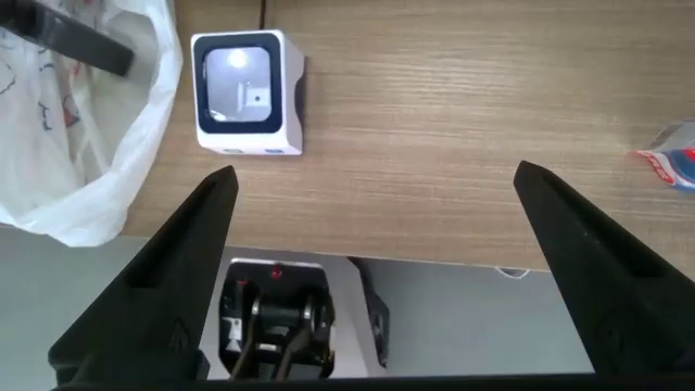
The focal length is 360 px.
If I'm looking through this camera, how far away is the scanner at (249, 92)?

Roughly 0.330 m.

Which is nearer to us in this shot, the surface at (420, 326) or the surface at (618, 76)?

The surface at (618, 76) is in front.

By how much does the camera's distance to the surface at (416, 318) exceed its distance to the surface at (269, 237)?

It's 0.732 m farther away.

